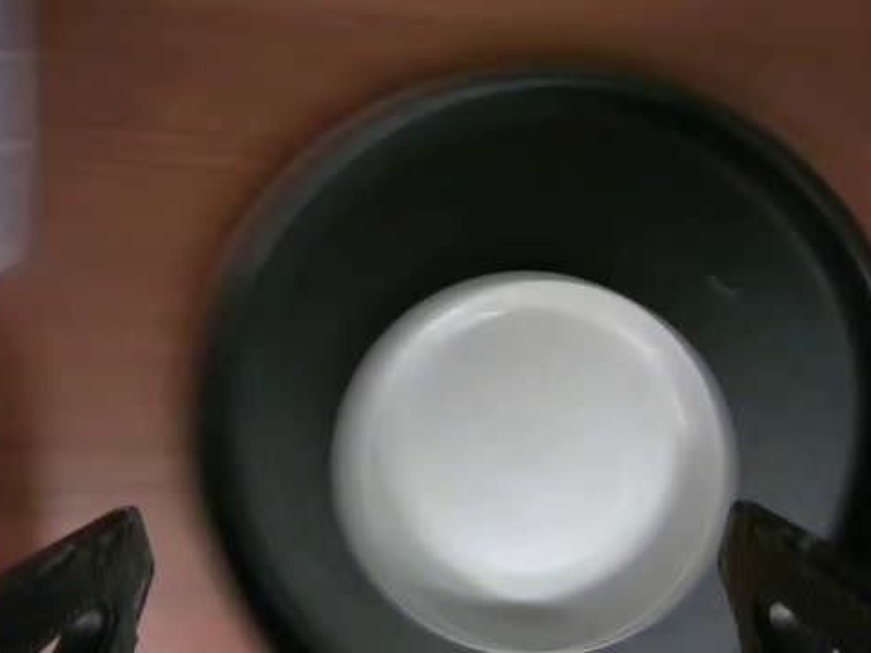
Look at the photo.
Horizontally speaking, is the pale round plate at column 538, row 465 right of the tool tip? Yes or no?

Yes.

What is the forward (approach-axis) distance from the jaw tips to the pale round plate, in cm? Leave out the unit.

16.4

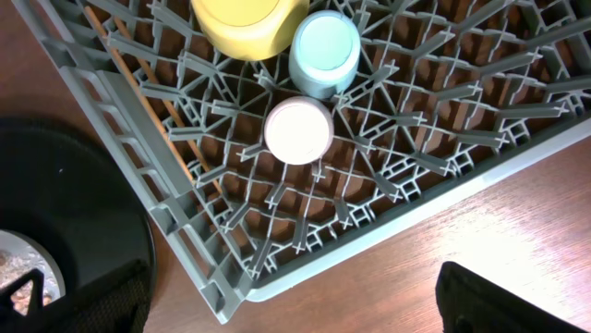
Horizontally speaking, is the large grey lattice dishwasher rack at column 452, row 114 right of the tool tip? Yes or no?

Yes.

What is the forward (approach-axis) distance from the jaw tips to the yellow bowl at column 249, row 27, in cm? Leave out the unit.

22.4

